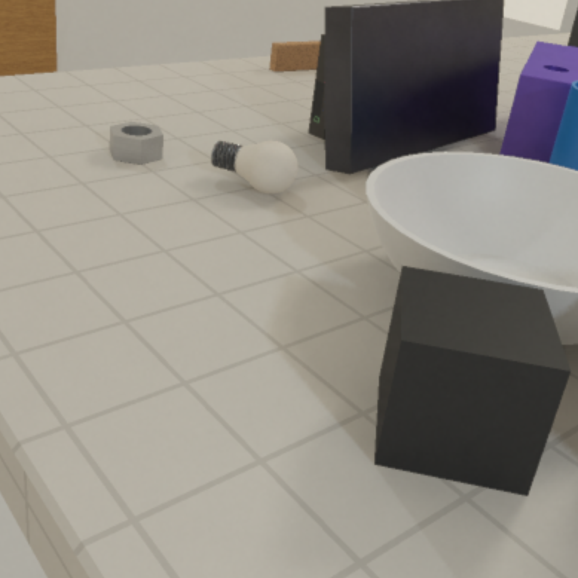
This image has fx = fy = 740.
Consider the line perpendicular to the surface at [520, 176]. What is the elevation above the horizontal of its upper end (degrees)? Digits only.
19

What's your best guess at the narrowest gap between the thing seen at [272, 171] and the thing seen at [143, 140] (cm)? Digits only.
3

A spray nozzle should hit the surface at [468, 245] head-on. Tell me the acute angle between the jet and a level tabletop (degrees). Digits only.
55

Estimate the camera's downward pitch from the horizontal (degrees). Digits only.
30

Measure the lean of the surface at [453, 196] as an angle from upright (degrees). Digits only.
33

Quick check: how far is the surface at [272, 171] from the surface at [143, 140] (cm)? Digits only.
7

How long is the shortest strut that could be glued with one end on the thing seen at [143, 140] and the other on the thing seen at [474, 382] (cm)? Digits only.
19

